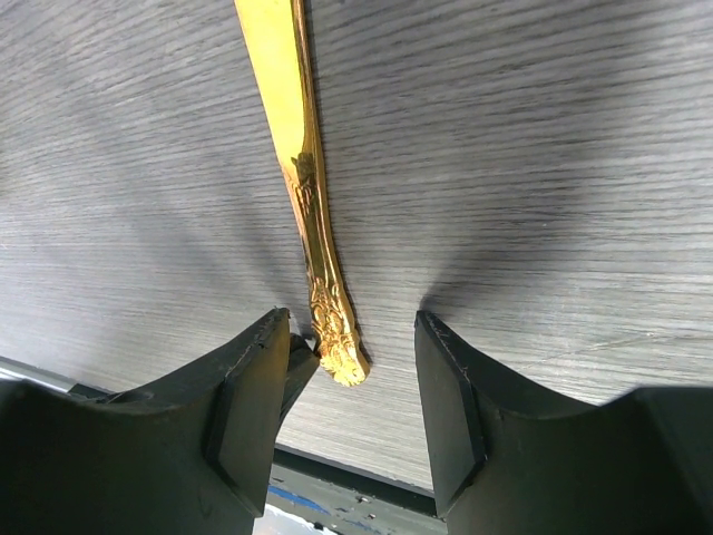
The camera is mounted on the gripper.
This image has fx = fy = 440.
**Tell me how far the end effector's fingertips are from the shiny golden utensil.**
9.0 centimeters

